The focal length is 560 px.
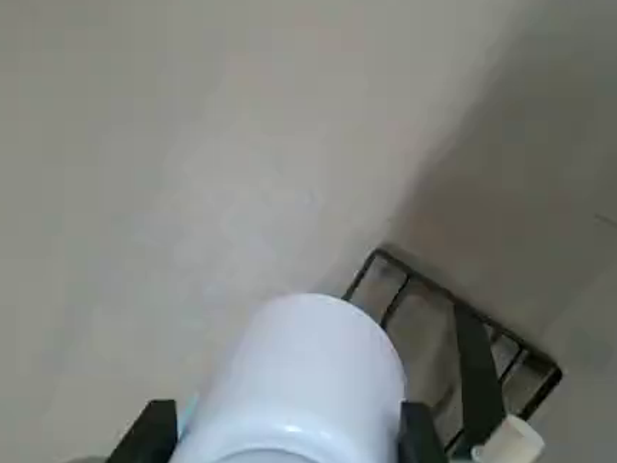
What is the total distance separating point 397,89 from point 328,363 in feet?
0.686

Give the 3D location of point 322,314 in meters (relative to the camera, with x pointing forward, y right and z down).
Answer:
(0.190, 0.005, 0.028)

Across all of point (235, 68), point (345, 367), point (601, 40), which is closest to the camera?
point (345, 367)

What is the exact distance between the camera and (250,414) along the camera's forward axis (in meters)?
0.131

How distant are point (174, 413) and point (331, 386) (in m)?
0.041

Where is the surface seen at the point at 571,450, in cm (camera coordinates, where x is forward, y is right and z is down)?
(33.3, 16.1, 13.4)

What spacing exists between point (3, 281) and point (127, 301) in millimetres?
94

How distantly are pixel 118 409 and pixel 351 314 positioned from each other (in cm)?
26.1

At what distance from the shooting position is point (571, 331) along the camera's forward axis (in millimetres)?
324

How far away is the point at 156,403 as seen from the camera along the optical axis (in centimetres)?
14.0

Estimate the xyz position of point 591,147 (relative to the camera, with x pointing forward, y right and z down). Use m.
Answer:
(0.308, 0.159, -0.047)

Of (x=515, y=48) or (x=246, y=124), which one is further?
(x=246, y=124)

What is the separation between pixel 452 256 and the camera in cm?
33.1

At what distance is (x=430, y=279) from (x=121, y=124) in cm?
21.7

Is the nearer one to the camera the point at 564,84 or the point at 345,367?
the point at 345,367

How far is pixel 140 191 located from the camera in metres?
0.363

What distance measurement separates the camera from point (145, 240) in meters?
0.367

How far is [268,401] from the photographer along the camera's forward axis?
0.136 m

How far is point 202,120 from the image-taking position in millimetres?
349

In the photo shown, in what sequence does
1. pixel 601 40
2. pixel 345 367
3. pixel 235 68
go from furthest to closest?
1. pixel 235 68
2. pixel 601 40
3. pixel 345 367

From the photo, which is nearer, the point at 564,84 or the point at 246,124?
the point at 564,84

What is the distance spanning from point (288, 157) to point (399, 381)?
18.9 cm

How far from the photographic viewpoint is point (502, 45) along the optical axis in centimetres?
31.0
